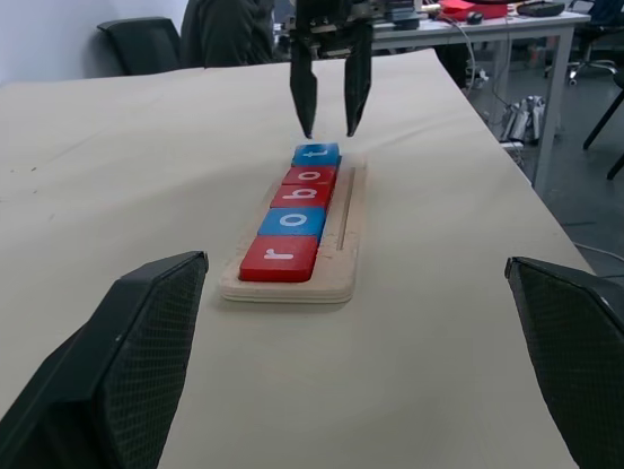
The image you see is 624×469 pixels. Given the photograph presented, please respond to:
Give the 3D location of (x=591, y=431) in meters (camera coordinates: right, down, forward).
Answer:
(0.045, 0.032, 0.069)

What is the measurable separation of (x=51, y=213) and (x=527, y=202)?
32.4cm

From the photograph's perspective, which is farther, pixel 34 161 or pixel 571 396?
pixel 34 161

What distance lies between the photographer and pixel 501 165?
1.034ft

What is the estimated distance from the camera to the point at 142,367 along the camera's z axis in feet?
0.222

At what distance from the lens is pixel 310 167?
0.303 metres

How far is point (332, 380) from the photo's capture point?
6.31 inches

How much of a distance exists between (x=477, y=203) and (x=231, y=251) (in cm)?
15.1

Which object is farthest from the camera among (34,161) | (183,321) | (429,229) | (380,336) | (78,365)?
(34,161)

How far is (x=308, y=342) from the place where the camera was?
0.596 feet

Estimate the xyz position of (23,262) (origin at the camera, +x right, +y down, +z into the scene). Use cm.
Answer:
(-16.9, 1.7, 26.3)

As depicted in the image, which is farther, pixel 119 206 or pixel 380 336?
pixel 119 206

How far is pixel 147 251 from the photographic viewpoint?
26.2 centimetres

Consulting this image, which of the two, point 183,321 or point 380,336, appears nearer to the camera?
point 183,321

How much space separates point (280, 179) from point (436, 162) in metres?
0.118

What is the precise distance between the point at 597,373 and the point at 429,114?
403 millimetres

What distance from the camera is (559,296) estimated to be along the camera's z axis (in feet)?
0.261

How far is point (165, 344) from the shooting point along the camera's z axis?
7.6cm

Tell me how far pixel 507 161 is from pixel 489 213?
84mm

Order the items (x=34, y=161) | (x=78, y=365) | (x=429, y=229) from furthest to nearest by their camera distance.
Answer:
(x=34, y=161) > (x=429, y=229) > (x=78, y=365)

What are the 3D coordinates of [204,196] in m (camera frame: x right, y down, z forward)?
(-0.077, -0.027, 0.322)

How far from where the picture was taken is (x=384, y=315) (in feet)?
0.631
